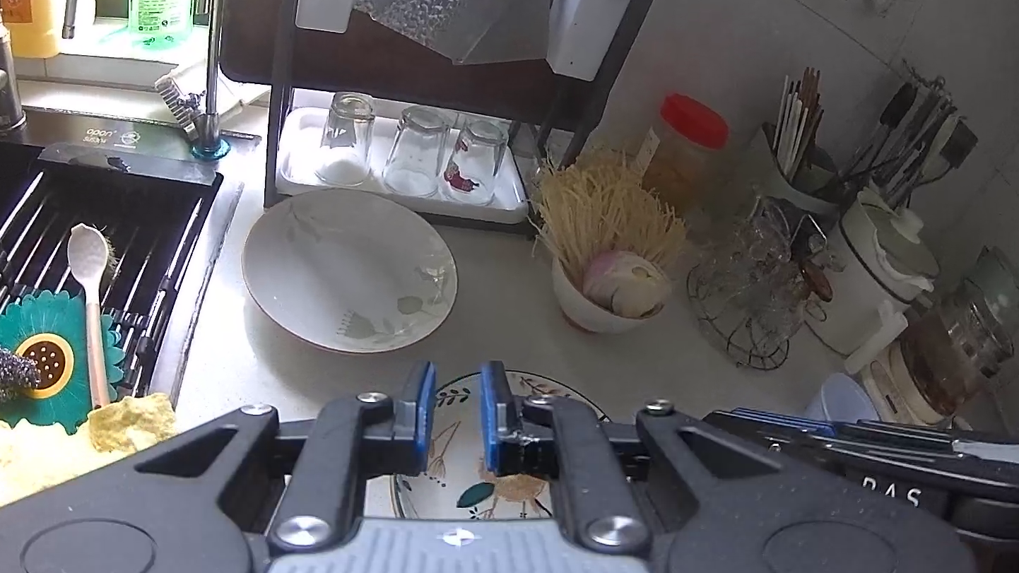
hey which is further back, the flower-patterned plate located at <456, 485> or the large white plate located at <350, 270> The large white plate
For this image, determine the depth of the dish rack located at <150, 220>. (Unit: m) 0.520 m
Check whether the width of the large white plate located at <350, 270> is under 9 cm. No
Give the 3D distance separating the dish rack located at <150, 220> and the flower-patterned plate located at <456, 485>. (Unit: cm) 43.4 cm
